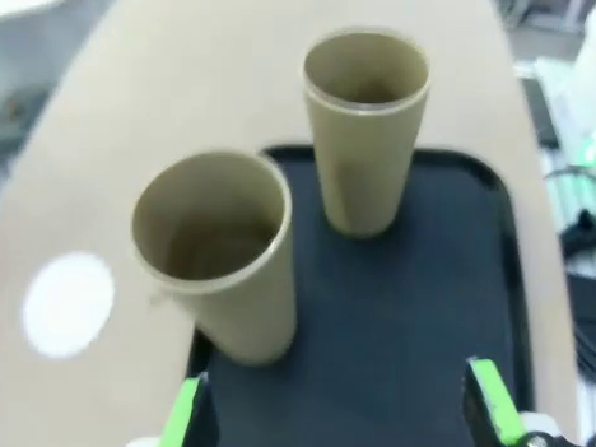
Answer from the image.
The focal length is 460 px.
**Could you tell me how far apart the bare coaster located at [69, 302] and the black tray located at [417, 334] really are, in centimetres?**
Approximately 30.8 centimetres.

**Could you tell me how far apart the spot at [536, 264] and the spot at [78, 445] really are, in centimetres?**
Approximately 41.9 centimetres.

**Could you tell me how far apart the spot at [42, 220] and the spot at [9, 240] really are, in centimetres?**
Approximately 4.5 centimetres.

